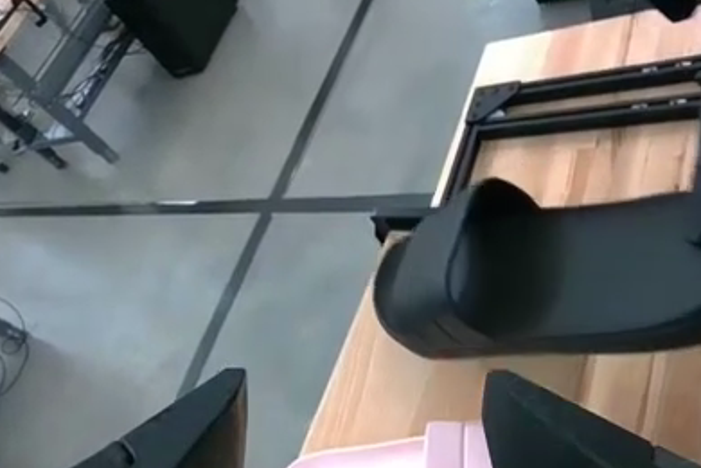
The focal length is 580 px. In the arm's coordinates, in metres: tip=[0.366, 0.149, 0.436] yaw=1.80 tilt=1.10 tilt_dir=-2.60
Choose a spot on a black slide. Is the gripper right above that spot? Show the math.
Black slide: pixel (513, 278)
Going straight down, the gripper lands: below the image
Offset right in the image ≈ 0.003 m
Offset up in the image ≈ 0.152 m
Image right, in the arm's axes = (cos(yaw), sin(yaw)) = (cos(1.80), sin(1.80)) = (-0.227, 0.974)
Image up, in the arm's axes = (-sin(yaw), cos(yaw)) = (-0.974, -0.227)
Move = offset right × image right + offset up × image up = 0.003 × (-0.227, 0.974) + 0.152 × (-0.974, -0.227) = (-0.149, -0.032) m
Goal = tip + move = (0.366, 0.149) + (-0.149, -0.032) = (0.217, 0.117) m
Distance to move = √((-0.149)² + (-0.032)²) = 0.152 m
Lined up (within 0.02 m)? 0.152 ≥ 0.02, so no
